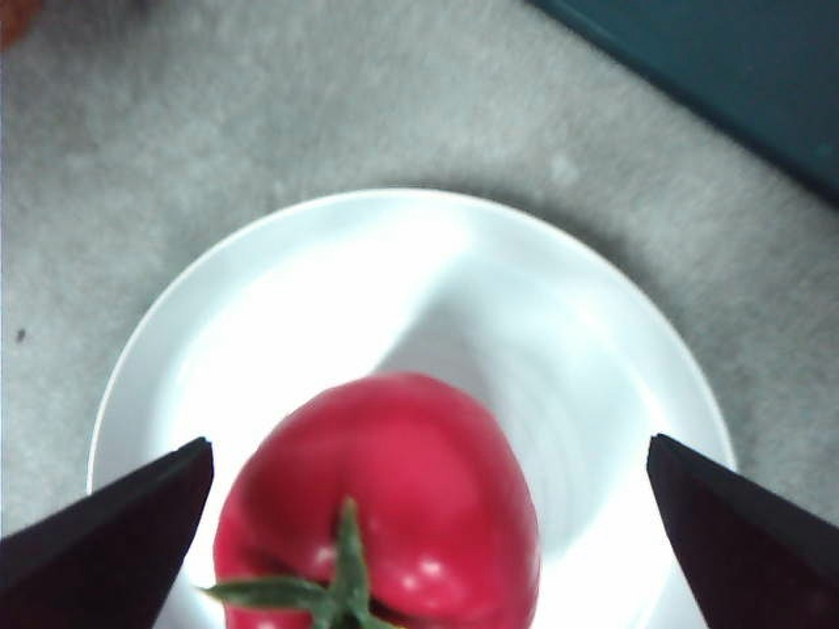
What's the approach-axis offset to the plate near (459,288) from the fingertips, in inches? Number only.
2.4
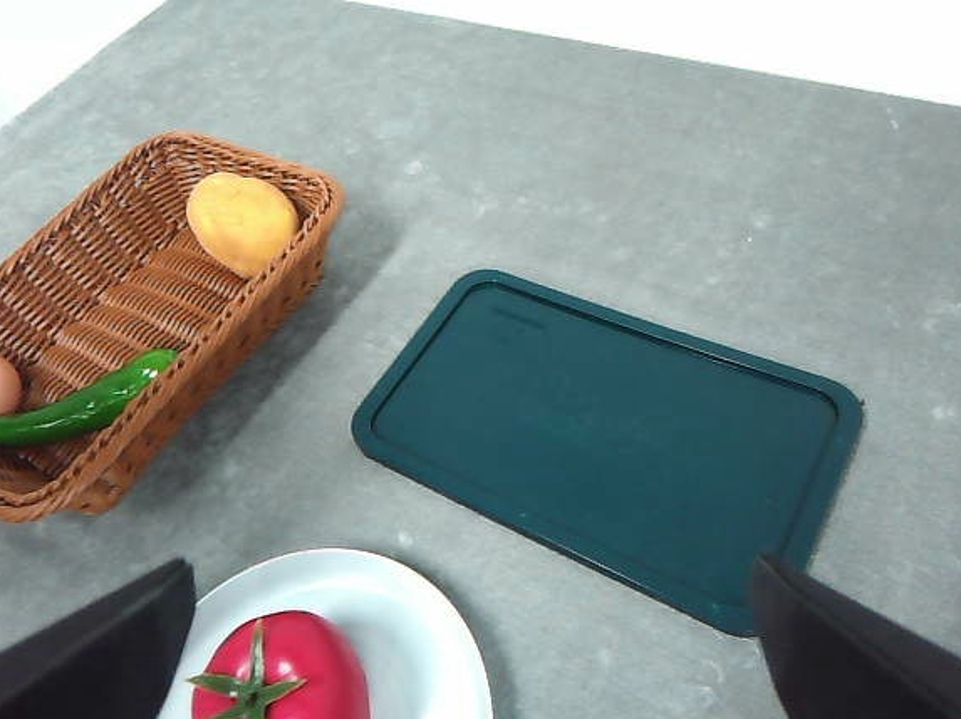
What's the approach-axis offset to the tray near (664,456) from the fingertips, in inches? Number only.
11.2
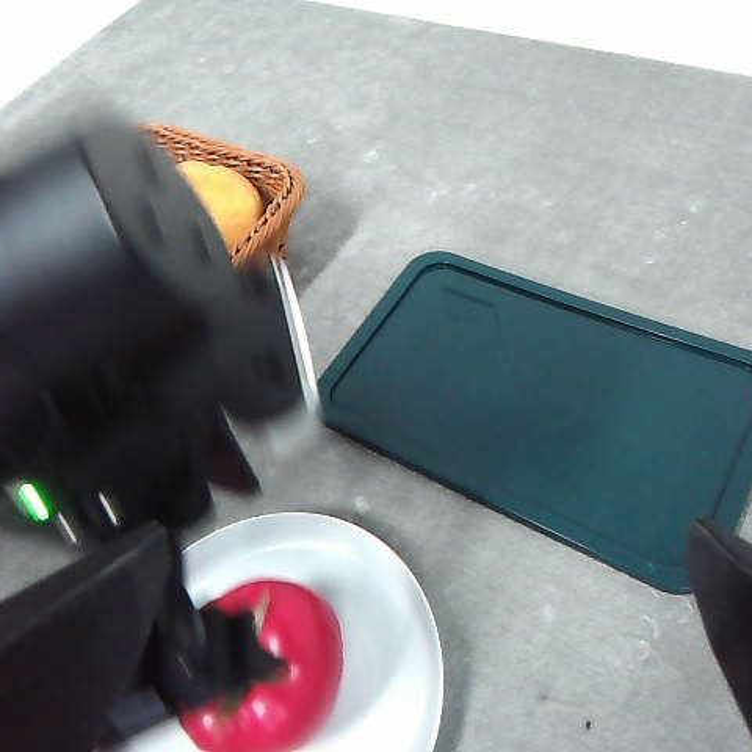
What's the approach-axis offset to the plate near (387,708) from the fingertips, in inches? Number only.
6.5
